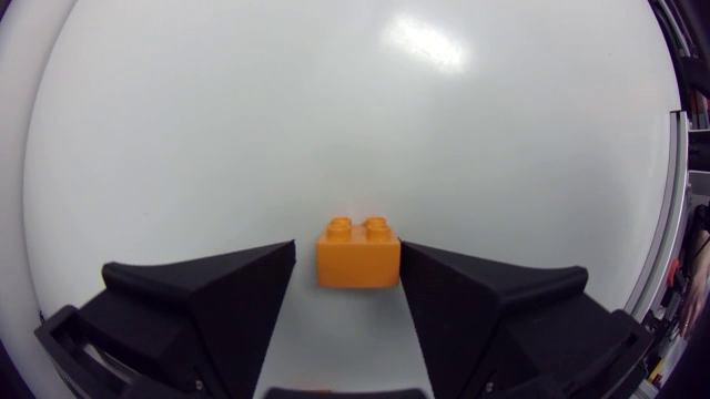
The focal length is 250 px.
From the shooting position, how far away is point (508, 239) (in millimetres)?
118

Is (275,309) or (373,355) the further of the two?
(373,355)

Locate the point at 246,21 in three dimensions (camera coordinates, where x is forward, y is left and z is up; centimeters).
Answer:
(12.0, 5.7, 9.4)

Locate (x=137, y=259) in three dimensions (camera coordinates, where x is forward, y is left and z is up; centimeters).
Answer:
(13.4, 15.3, -5.9)

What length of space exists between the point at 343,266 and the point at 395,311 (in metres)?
0.048

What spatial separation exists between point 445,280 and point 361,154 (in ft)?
0.229

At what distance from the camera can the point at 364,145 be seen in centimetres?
12.0

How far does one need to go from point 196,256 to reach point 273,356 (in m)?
0.081

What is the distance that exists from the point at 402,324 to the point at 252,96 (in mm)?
149

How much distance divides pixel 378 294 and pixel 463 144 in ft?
0.293

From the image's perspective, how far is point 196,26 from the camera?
4.80 inches

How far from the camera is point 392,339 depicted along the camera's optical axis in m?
0.125

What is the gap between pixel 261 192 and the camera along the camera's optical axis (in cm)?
12.4

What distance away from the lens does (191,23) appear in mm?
122

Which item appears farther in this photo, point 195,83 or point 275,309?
point 195,83

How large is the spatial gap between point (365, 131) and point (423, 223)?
54 mm

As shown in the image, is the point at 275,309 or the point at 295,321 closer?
the point at 275,309

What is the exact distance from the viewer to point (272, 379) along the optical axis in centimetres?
13.2

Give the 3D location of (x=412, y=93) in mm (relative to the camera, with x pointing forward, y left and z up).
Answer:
(117, -34, 43)

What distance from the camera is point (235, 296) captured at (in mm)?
66

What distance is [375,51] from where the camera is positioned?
117 mm
